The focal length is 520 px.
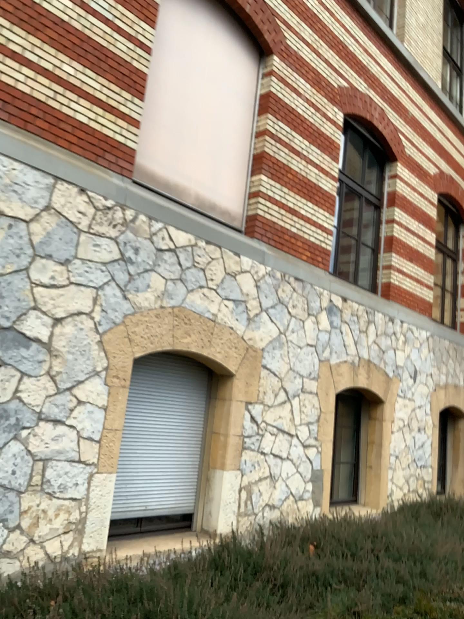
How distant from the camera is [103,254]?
14.4 ft

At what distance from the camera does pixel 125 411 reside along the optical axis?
188 inches

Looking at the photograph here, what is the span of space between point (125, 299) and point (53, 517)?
5.96ft

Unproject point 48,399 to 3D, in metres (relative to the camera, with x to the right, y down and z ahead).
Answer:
(-1.39, 0.73, 3.93)

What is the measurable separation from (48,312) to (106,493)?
63.0 inches

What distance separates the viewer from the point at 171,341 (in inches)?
189

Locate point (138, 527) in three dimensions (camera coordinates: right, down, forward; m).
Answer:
(-0.89, 2.13, 4.92)

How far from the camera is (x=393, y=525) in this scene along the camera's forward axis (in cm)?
457

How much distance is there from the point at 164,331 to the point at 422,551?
109 inches

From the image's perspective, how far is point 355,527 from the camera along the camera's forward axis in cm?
442

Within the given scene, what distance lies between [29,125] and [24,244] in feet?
3.19

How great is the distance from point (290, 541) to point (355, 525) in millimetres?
1009

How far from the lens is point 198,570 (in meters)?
3.08

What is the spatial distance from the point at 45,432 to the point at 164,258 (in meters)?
1.86

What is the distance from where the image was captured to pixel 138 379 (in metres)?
4.86

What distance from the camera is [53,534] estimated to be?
3.88 m

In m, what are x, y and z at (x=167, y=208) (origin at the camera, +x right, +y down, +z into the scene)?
(-0.62, -0.91, 4.95)

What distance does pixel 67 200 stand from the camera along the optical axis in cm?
417
